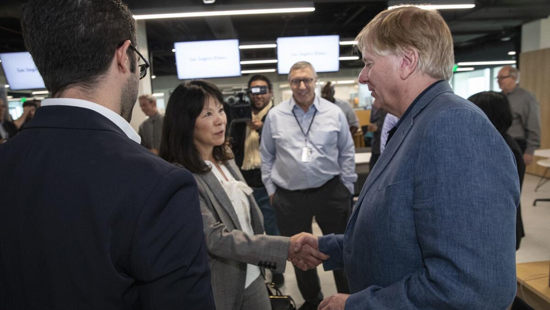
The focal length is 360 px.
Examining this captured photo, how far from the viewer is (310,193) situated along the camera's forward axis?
279cm

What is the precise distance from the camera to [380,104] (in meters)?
1.19

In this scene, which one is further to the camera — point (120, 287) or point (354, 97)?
point (354, 97)

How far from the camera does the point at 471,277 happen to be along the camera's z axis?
2.61 feet

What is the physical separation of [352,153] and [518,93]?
3.08m

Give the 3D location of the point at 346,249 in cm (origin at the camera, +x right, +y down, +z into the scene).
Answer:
(23, 30, 115)

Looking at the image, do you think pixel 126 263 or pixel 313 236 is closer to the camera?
pixel 126 263

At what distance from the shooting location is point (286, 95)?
49.8ft

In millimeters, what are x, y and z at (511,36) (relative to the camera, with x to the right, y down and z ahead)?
(6911, -3452, 10477)

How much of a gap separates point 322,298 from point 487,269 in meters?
2.25

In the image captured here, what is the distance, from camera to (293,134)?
285cm

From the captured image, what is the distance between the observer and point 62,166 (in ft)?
2.22

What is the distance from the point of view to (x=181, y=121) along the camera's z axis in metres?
1.65

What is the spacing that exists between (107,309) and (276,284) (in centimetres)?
275

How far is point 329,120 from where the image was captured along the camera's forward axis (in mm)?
2869

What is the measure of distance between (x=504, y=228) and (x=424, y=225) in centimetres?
17

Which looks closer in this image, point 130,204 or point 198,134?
point 130,204

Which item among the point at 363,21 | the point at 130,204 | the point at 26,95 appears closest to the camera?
the point at 130,204

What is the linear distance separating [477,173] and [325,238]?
0.82 metres

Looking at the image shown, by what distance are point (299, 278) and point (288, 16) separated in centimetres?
837

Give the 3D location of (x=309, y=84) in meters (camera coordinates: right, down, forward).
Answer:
(0.27, -0.55, 2.82)

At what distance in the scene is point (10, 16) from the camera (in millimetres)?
6219

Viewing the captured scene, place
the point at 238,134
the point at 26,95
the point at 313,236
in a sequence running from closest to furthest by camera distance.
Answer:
the point at 313,236
the point at 238,134
the point at 26,95
